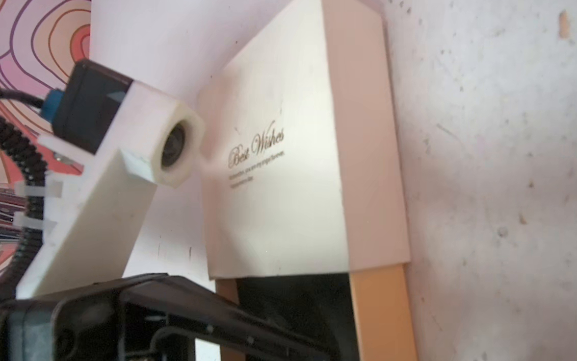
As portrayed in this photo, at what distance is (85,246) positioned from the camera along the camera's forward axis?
0.14 m

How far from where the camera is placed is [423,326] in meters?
0.12

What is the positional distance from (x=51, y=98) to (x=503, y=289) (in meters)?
0.18

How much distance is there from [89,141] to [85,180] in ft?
0.05

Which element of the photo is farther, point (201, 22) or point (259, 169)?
point (201, 22)

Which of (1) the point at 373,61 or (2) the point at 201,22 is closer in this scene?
(1) the point at 373,61

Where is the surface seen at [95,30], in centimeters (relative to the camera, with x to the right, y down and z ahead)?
(-31.5, -22.4, 60.0)

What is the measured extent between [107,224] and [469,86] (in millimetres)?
146

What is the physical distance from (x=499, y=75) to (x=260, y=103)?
8.7 centimetres

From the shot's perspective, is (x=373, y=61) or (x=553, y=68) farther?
(x=373, y=61)

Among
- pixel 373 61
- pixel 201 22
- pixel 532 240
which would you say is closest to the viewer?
pixel 532 240

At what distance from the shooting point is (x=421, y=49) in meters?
0.13

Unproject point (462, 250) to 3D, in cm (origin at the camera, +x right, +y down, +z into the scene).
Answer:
(5.9, 2.2, 11.2)

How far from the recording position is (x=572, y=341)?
3.42 inches

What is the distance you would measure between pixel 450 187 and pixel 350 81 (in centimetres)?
4.9

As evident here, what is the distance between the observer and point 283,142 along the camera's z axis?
0.14 metres

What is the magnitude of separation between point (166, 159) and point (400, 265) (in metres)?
0.10

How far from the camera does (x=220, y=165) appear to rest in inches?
6.67

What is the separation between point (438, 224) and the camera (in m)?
0.12

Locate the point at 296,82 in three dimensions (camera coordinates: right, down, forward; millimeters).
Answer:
(3, -33, 131)

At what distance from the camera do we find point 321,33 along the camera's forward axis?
12.2 centimetres

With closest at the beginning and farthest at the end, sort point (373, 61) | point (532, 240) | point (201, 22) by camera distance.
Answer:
point (532, 240)
point (373, 61)
point (201, 22)

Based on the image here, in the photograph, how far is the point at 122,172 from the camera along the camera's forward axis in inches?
5.59
